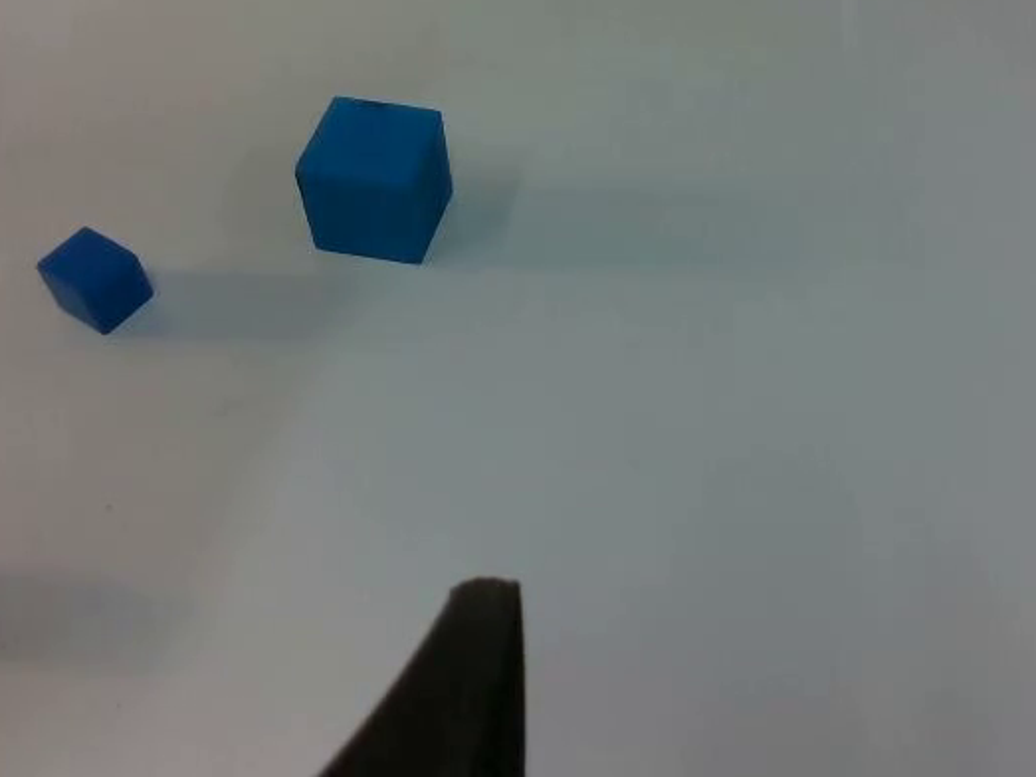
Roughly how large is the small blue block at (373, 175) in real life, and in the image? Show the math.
Actual span ≈ 6.6 cm
Endpoints: (362, 253), (385, 103)
Span in pixels = √((385 − 362)² + (253 − 103)²) = 152 px
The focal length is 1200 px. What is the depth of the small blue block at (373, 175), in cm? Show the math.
Depth = focal length × actual span ÷ span in pixels = 1200 × 6.6 ÷ 152 = 52.1 cm
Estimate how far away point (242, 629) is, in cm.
42.3
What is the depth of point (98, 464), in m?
0.470
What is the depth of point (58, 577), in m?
0.439
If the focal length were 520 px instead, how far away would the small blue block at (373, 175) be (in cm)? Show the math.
Depth = focal length × actual span ÷ span in pixels = 520 × 6.6 ÷ 152 = 22.6 cm
